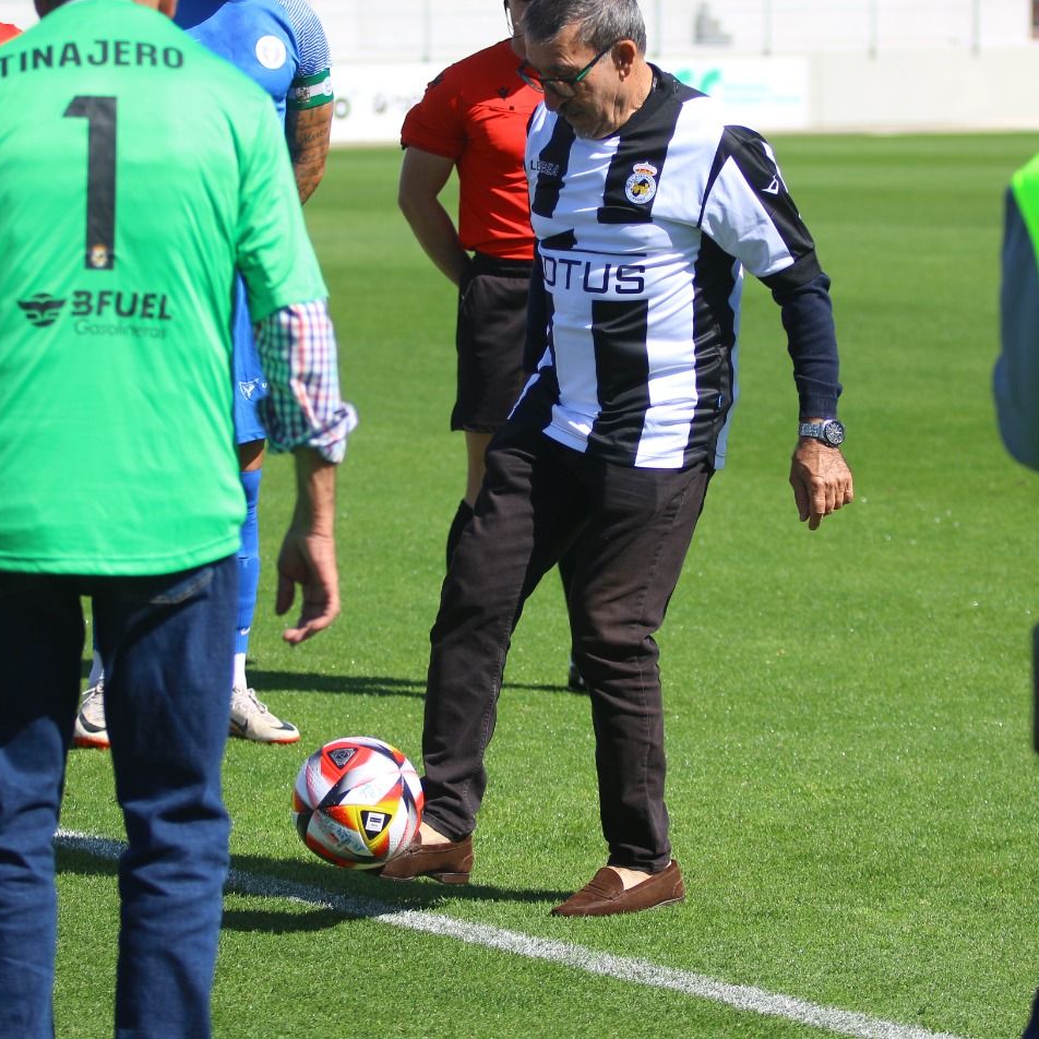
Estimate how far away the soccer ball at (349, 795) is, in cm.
910.2
